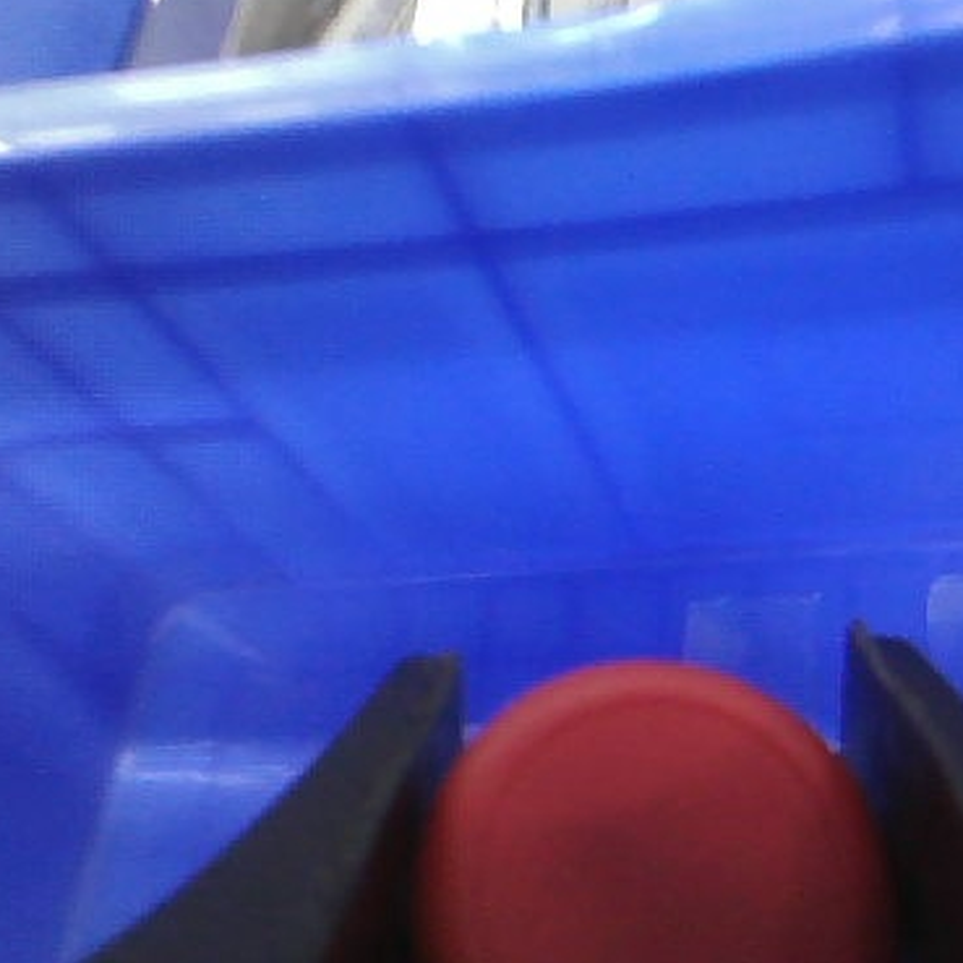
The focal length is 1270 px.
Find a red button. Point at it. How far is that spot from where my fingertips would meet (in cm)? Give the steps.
Where the fingertips would meet: pixel (653, 742), depth ≈ 11.7 cm
Red button: pixel (656, 859), depth ≈ 8.8 cm
Forward = object depth − fingertip depth = 8.8 − 11.7 = -2.9 cm
Right of the fingertips ≈ 0.0 cm
Down from the fingertips ≈ 0.0 cm
Distance = √(forward² + right² + down²) = √((-2.9)² + 0.0² + 0.0²) = 2.9 cm
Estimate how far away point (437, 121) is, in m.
0.183
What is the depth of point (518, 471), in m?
0.264
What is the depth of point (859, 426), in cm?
24.2
